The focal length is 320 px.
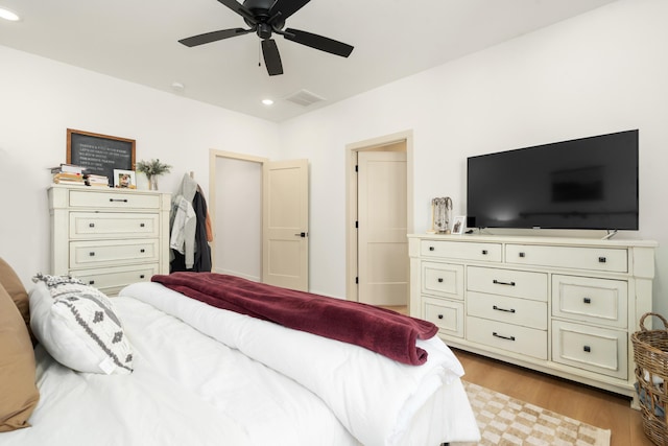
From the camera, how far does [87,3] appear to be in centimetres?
232

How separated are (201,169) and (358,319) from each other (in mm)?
3741

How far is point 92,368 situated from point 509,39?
140 inches

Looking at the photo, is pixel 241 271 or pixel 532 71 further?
pixel 241 271

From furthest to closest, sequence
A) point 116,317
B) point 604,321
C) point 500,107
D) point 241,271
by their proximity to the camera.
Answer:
point 241,271 → point 500,107 → point 604,321 → point 116,317

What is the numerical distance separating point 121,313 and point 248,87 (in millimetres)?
2972

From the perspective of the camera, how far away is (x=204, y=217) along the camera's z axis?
389 cm

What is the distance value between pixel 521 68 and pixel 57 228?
4.20 meters

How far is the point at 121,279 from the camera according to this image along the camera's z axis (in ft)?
10.1

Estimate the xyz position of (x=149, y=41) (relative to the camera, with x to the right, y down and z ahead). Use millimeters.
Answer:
(-1616, -1593, 2801)

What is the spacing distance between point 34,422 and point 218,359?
17.9 inches

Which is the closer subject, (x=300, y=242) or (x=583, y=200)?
(x=583, y=200)

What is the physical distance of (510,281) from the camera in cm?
235

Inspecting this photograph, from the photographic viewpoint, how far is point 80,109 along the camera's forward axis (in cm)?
327

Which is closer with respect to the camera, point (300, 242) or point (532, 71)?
point (532, 71)

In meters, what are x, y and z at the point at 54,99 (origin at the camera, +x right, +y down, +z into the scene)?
(-2.73, -1.21, 3.12)

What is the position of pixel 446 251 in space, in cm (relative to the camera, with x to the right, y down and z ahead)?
(95, 24, 271)

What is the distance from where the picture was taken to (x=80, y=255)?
112 inches

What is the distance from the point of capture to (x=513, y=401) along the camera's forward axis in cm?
194

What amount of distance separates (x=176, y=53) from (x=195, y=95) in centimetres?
98

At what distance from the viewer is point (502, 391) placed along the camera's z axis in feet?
6.81

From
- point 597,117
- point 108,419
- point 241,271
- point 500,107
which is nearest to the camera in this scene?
point 108,419

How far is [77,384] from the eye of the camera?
88cm
